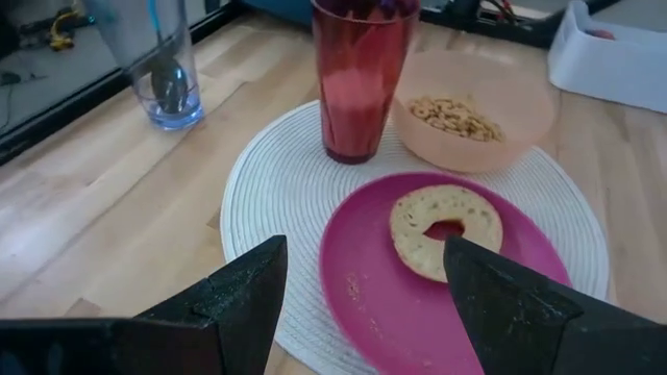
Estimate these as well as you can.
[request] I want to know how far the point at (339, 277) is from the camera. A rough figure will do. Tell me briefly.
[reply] The range from the camera to the point at (339, 277) is 27 centimeters.
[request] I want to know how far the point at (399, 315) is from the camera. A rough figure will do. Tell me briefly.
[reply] The range from the camera to the point at (399, 315) is 26 centimeters.
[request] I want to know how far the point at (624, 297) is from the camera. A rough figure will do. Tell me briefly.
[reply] The range from the camera to the point at (624, 297) is 28 centimeters.
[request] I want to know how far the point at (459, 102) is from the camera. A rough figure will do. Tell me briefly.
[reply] The range from the camera to the point at (459, 102) is 38 centimeters.
